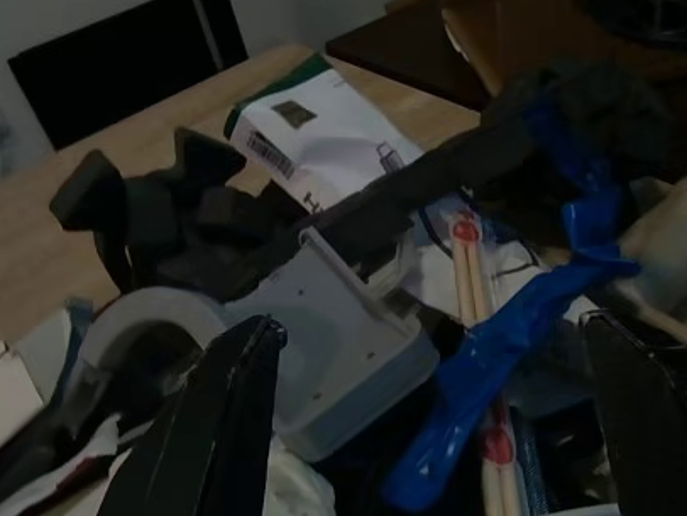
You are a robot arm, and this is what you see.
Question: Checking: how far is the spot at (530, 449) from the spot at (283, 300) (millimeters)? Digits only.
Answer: 85

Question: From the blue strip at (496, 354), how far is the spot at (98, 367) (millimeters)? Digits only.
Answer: 112

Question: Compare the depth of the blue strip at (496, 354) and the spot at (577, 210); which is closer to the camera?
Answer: blue strip at (496, 354)

